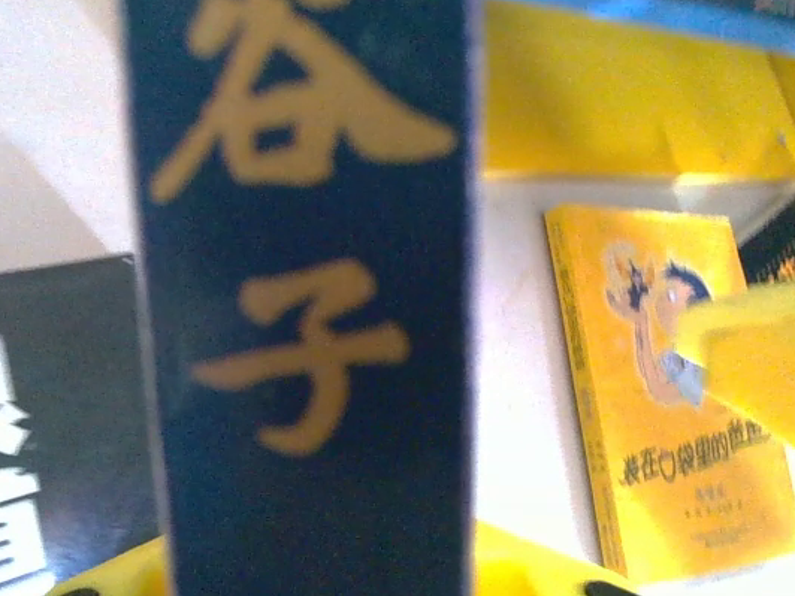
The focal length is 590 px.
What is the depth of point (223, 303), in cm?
5.1
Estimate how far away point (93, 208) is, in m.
0.246
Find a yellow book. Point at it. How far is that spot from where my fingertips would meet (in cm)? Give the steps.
Where the fingertips would meet: at (342, 524), depth ≈ 9.4 cm
Yellow book: at (692, 489), depth ≈ 32.6 cm
Ahead = object depth - fingertip depth = 32.6 - 9.4 = 23.2 cm
Right of the fingertips ≈ 20.0 cm
Down from the fingertips ≈ 6.8 cm
Straight-line distance = √(ahead² + right² + down²) = √(23.2² + 20.0² + 6.8²) = 31.4 cm
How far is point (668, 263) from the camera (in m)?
0.363
